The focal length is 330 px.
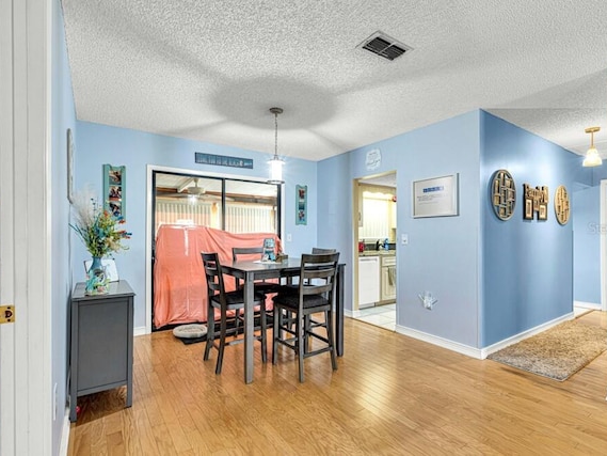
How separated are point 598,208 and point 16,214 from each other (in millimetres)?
6867

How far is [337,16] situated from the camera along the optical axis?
1954mm

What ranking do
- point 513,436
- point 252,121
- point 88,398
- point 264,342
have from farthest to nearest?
point 252,121
point 264,342
point 88,398
point 513,436

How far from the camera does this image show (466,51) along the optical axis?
229cm

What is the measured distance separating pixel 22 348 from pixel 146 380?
1.80 metres

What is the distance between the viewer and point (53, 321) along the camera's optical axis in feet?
4.78

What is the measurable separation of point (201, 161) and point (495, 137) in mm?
3542

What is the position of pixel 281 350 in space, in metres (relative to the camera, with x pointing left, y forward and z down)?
(0.23, 3.49, 1.28)

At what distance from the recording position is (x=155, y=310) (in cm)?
412

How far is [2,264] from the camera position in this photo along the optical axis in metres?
1.17

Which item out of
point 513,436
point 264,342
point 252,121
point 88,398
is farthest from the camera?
point 252,121

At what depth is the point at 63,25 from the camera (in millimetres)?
2044

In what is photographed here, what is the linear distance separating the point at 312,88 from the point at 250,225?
255 cm

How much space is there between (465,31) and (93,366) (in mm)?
3221

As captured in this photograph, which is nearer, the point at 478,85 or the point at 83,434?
the point at 83,434

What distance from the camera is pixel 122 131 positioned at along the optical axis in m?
3.98

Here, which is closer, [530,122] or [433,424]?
[433,424]

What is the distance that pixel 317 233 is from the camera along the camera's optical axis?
5570 millimetres

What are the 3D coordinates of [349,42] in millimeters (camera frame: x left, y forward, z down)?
(-304, 2200, -1224)

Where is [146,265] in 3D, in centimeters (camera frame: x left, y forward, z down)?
(189, 409, 45)

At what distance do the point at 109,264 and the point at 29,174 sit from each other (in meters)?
2.07

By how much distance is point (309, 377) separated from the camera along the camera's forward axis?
9.24 feet

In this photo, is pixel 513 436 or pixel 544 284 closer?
pixel 513 436
